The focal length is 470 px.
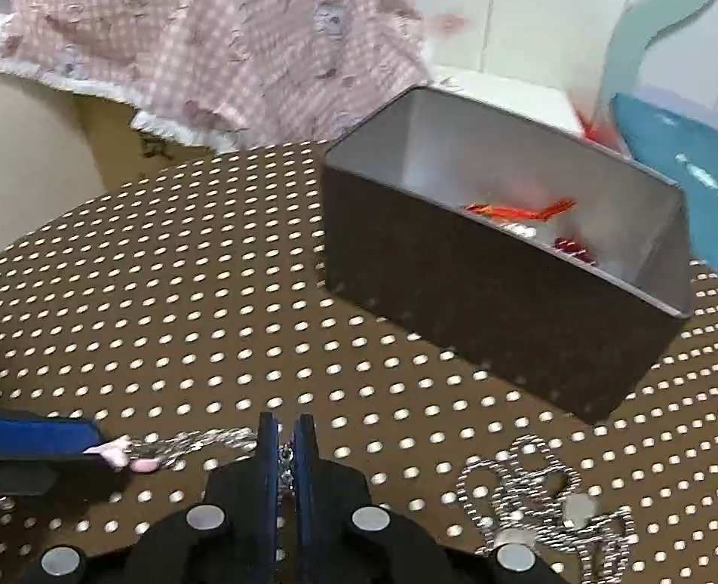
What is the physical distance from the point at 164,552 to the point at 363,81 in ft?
3.640

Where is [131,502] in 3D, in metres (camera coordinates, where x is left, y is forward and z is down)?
(0.078, 0.138, 0.075)

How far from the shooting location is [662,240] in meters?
0.189

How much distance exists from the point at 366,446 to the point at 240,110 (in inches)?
26.19

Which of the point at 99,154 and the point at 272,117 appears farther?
the point at 99,154

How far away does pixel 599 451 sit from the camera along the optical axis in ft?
0.534

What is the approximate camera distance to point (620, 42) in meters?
1.058

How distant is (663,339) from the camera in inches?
5.07

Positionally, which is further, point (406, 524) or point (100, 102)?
point (100, 102)

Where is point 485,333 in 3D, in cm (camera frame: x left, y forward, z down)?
(-4.8, 17.3, 1.5)

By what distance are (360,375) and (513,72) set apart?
1375 mm

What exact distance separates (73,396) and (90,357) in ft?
0.069

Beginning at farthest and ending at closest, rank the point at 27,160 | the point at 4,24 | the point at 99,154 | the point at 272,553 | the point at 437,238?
the point at 99,154 > the point at 27,160 > the point at 4,24 > the point at 437,238 > the point at 272,553

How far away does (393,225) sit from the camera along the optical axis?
16.4 cm

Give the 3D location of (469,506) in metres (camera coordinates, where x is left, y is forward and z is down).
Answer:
(-0.041, 0.147, 0.073)

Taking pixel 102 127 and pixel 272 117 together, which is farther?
pixel 102 127

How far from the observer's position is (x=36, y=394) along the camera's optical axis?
16.5cm

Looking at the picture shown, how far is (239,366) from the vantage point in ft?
0.599

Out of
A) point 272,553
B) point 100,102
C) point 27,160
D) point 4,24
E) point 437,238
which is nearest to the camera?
point 272,553

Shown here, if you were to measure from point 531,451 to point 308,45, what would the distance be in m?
0.933

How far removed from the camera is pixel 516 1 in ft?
3.604

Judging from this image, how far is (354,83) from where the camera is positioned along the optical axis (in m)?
1.027

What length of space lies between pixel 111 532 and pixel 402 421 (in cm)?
11.4
